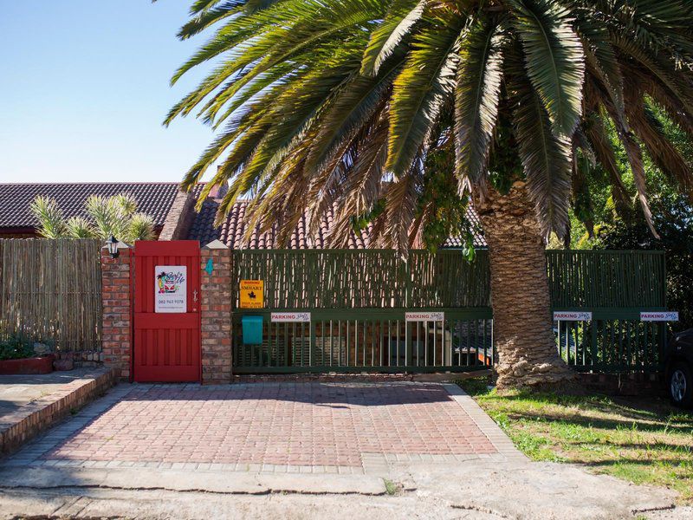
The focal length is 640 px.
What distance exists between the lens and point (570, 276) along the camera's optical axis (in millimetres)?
10781

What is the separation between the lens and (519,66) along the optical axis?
26.5 feet

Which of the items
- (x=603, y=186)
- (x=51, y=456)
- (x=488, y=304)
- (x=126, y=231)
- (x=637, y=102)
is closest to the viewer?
(x=51, y=456)

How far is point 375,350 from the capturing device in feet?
34.4

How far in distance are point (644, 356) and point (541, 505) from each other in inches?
261

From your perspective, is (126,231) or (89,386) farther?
(126,231)

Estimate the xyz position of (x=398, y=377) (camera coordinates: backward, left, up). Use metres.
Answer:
(-10.34, -0.85, -1.90)

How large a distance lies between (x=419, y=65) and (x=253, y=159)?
2.38m

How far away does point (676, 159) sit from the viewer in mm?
9523

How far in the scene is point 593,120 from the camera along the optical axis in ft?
28.7

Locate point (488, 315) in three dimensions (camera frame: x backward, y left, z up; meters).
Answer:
(-10.54, -2.35, -0.92)

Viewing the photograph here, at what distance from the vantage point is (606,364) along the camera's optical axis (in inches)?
423

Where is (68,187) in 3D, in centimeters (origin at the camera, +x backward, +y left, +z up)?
(-2977, 1294, 337)

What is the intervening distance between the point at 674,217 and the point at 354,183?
23.6ft

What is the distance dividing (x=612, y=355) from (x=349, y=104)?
6.36 m

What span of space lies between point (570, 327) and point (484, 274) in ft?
6.29

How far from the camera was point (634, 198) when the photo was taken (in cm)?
1231

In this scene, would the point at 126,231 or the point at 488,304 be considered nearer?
the point at 488,304

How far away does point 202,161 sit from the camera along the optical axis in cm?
887

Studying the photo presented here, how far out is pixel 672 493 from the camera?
5.36m

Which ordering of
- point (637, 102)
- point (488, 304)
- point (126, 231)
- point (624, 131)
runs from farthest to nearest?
point (126, 231)
point (488, 304)
point (637, 102)
point (624, 131)

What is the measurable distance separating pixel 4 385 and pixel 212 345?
282 cm

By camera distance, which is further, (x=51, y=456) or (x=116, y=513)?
(x=51, y=456)
